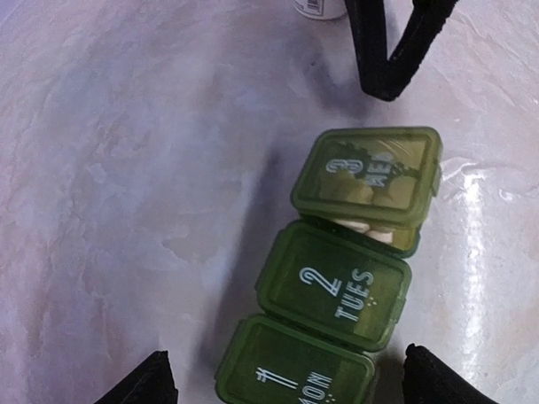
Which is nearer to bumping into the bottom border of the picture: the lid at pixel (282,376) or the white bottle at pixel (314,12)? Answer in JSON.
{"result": "the lid"}
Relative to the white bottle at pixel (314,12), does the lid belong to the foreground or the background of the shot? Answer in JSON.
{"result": "the foreground"}
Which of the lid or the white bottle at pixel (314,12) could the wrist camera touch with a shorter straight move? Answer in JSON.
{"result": "the lid"}
